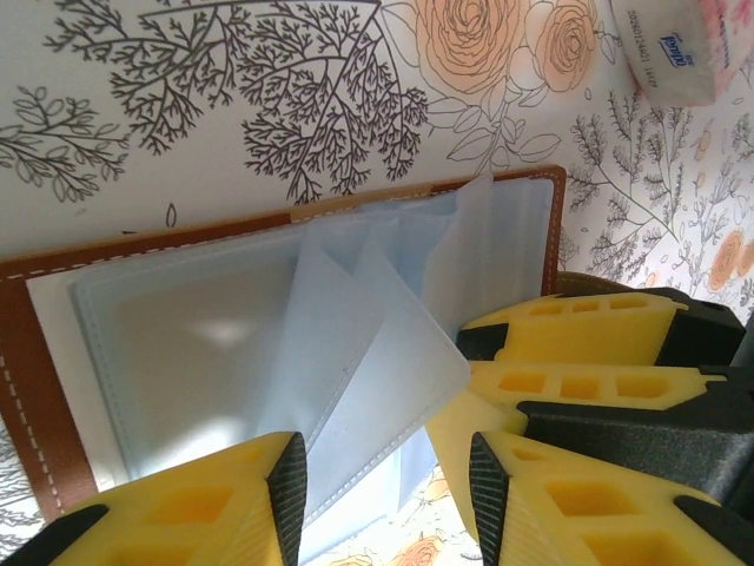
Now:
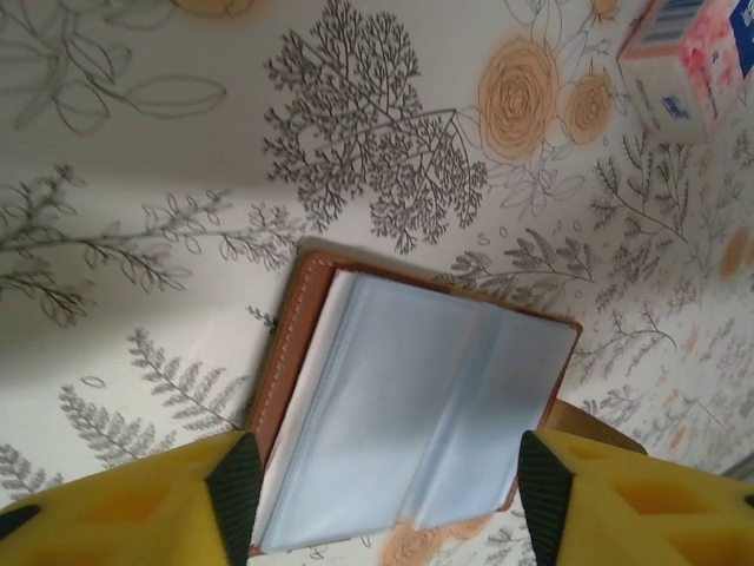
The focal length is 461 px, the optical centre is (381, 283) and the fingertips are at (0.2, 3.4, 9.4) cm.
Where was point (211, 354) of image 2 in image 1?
out of view
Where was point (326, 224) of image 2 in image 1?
[168, 142]
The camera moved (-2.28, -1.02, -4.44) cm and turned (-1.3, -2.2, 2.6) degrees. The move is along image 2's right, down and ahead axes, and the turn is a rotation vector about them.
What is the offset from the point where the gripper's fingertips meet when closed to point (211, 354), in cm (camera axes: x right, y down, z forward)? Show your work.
Same point in image 1: out of view, so can't triangulate
Estimated depth ≈ 12.5 cm
Right of the camera = (x − centre x) × depth ÷ focal length = (211 − 381) × 12.5 ÷ 461 = -4.6 cm
Down from the camera = (y − centre y) × depth ÷ focal length = (354 − 283) × 12.5 ÷ 461 = 1.9 cm
Offset = (right, down, depth) − fingertips = (-4.6, 1.9, 12.5) − (0.2, 3.4, 9.4) = (-4.8, -1.5, 3.1) cm
If I closed now, would that point be between the fingertips? no
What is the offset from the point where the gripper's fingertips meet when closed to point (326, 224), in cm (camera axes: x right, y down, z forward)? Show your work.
Same point in image 1: (168, 142)
Lens distortion: small
Without the rotation = (168, 142) rotated by (1.3, 2.2, -2.6) degrees = (181, 142)
Disparity in x = 181 − 326 = -145 px
Pixels from centre = 181 − 381 = -200 px
Depth = (focal length × move right − pixels from centre × move ahead) ÷ disparity = (461 × (-2.28) − (-200) × (-4.44)) ÷ (-145) = (-1051.08 − 888) ÷ (-145) = -1939.08 ÷ (-145) = 13.4 cm
Right of the camera = (x − centre x) × depth ÷ focal length = (326 − 381) × 13.4 ÷ 461 = -1.6 cm
Down from the camera = (y − centre y) × depth ÷ focal length = (224 − 283) × 13.4 ÷ 461 = -1.7 cm
Offset = (right, down, depth) − fingertips = (-1.6, -1.7, 13.4) − (0.2, 3.4, 9.4) = (-1.8, -5.1, 4.0) cm
If I closed now, would that point be between the fingertips? no
